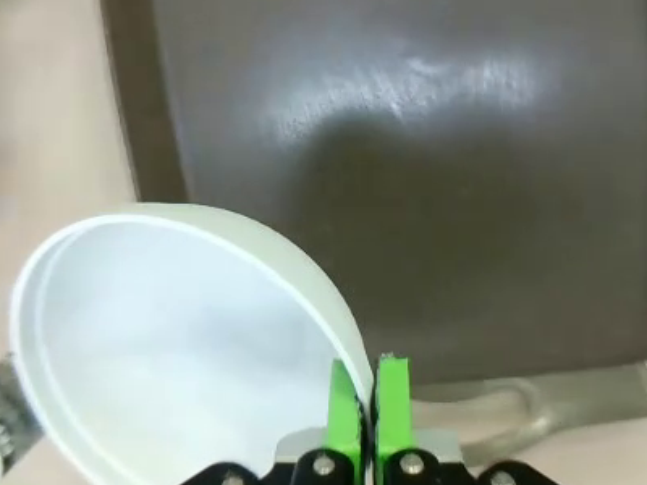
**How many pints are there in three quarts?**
There are six pints in three quarts.

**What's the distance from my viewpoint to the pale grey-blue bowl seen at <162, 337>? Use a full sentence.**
The pale grey-blue bowl seen at <162, 337> lies at roughly 17.7 centimetres from the camera.

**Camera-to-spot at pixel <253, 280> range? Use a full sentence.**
The spot at pixel <253, 280> sits 16.0 centimetres from the camera.

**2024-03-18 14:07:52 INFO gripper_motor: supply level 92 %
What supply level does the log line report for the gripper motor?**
The log line reports a supply level of 92 %.

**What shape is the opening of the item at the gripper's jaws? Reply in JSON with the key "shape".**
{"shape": "round"}

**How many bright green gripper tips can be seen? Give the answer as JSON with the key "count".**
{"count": 2}

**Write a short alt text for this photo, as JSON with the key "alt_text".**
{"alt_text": "A gripper with green tips holding a white bowl by its rim beside a dark, shiny flat surface"}

